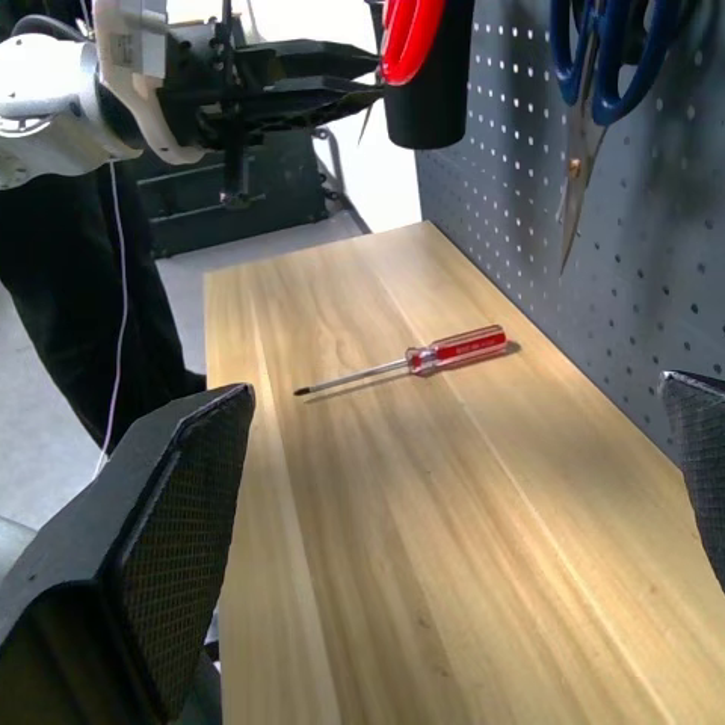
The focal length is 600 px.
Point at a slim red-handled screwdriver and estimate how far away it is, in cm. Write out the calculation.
Pixel: (488, 340)
Endpoints: (296, 395), (504, 337)
Span in the image = √((504 − 296)² + (395 − 337)²) = 216 px
Physical span ≈ 17.2 cm
Depth = focal length × physical span ÷ span in the image = 600 × 17.2 ÷ 216 = 47.8 cm
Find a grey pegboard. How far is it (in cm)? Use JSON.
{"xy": [700, 272], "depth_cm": 30.0}
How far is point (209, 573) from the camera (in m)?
0.078
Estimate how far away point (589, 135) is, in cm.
31.7
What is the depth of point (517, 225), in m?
0.499
